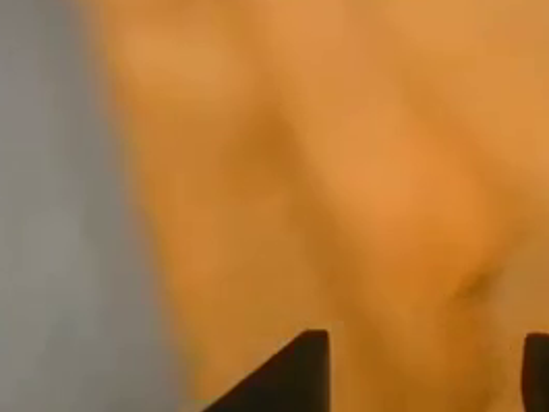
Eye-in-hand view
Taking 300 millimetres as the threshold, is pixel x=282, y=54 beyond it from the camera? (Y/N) N.
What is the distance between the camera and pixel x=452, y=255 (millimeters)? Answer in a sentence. From the lens, pixel x=452, y=255 is about 154 millimetres away.
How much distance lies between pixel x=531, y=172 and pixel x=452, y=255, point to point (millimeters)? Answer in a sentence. The Euclidean distance from pixel x=531, y=172 to pixel x=452, y=255 measures 31 millimetres.
